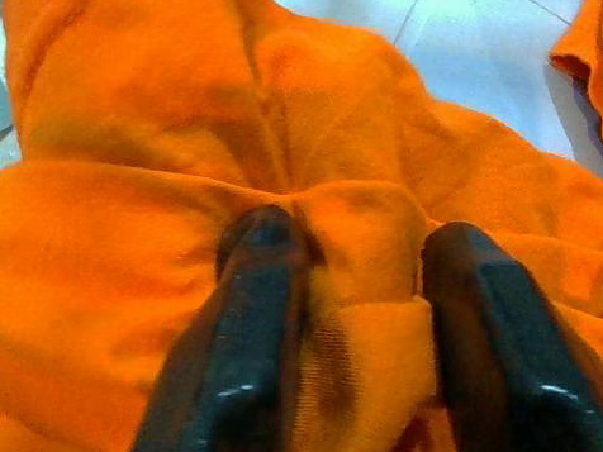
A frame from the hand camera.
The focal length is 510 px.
Input: How far off is the orange shirt near x=147, y=85 from whoever took this picture?
Output: 10.3 cm
Input: How far off is point x=69, y=432 from whoever took this picture?
Output: 8.6 cm
Input: How far off is point x=164, y=210 from whoever took this picture?
Output: 9.8 cm
Input: How far off is point x=255, y=328 from whoever took this picture?
Output: 6.5 cm
Input: How far off is point x=452, y=161 from whoever took this picture?
Output: 12.4 cm
